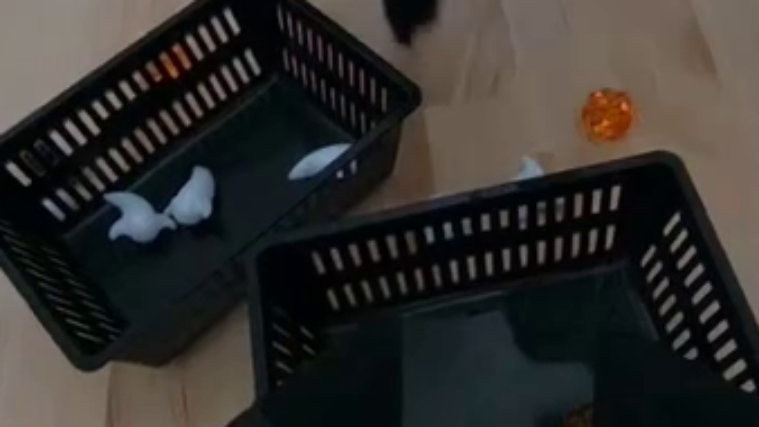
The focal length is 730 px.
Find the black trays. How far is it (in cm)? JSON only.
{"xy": [183, 178], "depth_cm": 32.8}
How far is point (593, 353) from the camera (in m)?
0.274
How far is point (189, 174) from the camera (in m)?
0.329
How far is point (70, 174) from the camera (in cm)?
30.6
